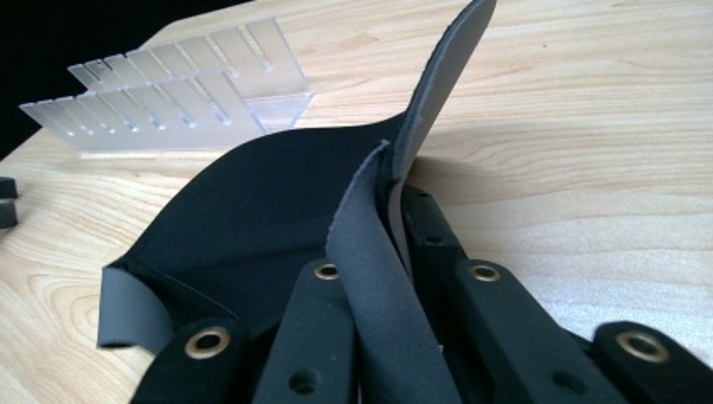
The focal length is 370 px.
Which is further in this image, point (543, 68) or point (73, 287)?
point (73, 287)

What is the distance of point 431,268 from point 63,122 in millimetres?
419

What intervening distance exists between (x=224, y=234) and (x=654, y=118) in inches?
8.85

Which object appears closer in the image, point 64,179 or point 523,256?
point 523,256

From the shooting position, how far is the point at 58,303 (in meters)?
0.245

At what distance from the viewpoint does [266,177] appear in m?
0.217

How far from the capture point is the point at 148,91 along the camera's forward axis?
0.264m

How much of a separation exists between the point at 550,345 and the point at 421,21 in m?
0.318

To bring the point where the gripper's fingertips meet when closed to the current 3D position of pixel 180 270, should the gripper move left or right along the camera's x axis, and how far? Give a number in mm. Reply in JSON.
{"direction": "left", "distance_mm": 106}

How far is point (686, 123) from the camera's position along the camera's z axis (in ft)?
0.537

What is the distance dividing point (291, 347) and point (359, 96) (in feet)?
0.785

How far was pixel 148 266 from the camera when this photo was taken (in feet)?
0.686

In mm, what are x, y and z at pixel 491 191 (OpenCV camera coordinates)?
(67, -5, 179)

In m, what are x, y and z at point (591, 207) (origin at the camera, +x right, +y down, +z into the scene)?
(0.101, 0.003, 0.156)

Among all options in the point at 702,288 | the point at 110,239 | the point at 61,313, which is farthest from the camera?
the point at 110,239

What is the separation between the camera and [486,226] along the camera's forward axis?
0.168 metres

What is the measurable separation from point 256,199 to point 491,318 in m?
0.170

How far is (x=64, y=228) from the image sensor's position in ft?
1.016

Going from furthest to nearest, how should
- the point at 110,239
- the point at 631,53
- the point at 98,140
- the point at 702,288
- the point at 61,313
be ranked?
the point at 98,140, the point at 110,239, the point at 61,313, the point at 631,53, the point at 702,288

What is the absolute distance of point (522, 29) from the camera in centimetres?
25.4

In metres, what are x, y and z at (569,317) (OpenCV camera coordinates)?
(0.078, 0.042, 0.133)

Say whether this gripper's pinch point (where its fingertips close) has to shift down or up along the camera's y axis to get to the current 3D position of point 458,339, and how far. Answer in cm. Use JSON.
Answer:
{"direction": "down", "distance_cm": 2.0}

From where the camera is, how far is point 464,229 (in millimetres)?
171

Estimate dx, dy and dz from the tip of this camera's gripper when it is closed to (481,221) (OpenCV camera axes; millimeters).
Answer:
(50, 3, 58)

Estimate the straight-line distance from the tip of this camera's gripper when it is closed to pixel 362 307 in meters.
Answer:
0.049

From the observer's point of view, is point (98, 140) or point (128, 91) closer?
point (128, 91)

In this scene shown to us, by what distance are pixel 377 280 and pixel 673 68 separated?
214 millimetres
